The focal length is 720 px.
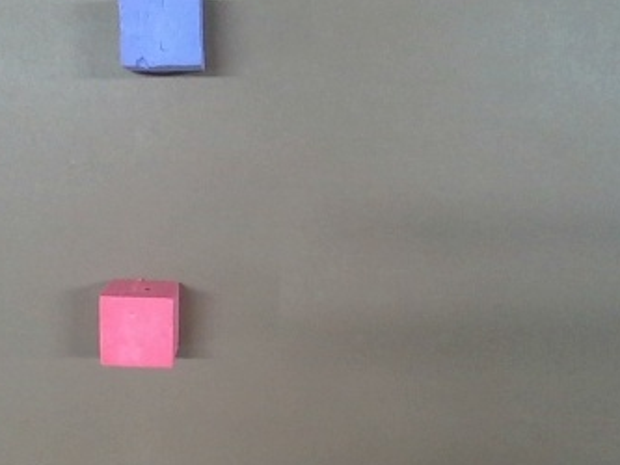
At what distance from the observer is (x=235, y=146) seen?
0.613 metres

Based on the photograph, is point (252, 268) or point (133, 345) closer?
point (133, 345)

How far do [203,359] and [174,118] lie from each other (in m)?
0.214

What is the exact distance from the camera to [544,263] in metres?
0.657

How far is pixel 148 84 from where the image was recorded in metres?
0.597

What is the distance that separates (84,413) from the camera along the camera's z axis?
24.83 inches

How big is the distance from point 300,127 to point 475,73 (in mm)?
151

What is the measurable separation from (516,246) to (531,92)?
13.0 cm

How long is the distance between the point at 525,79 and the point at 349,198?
0.573 ft

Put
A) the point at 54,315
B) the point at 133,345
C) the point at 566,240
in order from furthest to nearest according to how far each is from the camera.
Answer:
the point at 566,240, the point at 54,315, the point at 133,345

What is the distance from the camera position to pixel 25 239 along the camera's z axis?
0.603 m

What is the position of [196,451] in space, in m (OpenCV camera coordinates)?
(-0.105, 0.202, 0.647)

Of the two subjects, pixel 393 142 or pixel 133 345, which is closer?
pixel 133 345

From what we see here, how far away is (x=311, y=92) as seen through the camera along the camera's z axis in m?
0.613

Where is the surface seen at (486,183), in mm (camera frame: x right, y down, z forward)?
(148, -41, 641)

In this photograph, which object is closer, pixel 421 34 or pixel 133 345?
pixel 133 345

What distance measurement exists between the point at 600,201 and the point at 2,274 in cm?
52.2

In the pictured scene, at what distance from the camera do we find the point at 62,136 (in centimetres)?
59.5

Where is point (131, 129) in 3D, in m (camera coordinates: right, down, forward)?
(-0.151, -0.087, 0.601)

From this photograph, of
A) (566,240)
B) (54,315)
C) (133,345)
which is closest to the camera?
(133,345)

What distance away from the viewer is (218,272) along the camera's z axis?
0.626 m

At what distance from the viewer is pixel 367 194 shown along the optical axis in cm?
63.1

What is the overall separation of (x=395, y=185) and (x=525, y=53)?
0.492 ft
